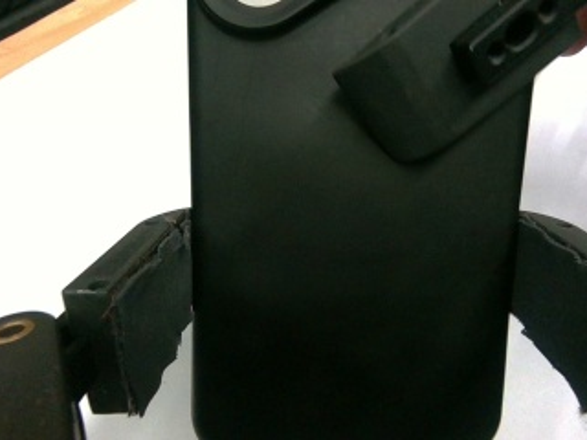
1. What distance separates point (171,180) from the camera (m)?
0.262m
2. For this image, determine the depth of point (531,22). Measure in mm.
58mm
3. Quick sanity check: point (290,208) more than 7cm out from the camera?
Yes
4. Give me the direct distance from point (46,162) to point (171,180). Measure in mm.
94mm
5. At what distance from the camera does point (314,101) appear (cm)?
8.4cm
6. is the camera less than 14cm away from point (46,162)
No
